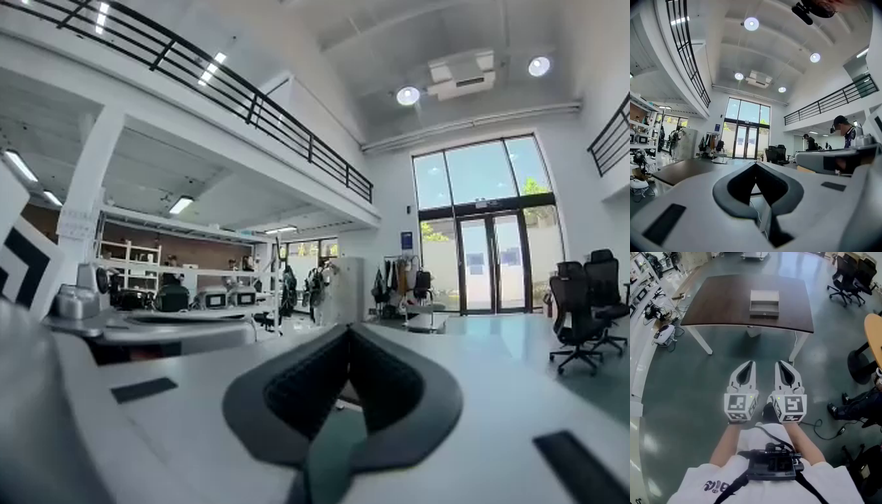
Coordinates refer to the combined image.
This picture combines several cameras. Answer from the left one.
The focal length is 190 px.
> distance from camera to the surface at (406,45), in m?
approximately 2.620m
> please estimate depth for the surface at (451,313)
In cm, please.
approximately 412.0cm
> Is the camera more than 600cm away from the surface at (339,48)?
nope
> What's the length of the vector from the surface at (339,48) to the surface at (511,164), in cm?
approximately 525.8cm
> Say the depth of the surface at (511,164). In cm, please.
approximately 305.5cm
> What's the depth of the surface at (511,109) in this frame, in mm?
approximately 2513mm
